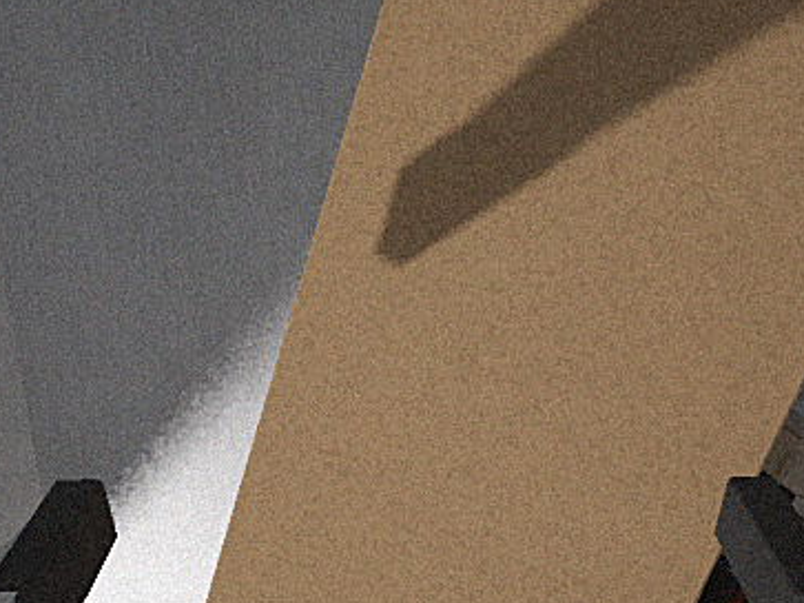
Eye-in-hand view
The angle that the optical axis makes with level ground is 75 deg.
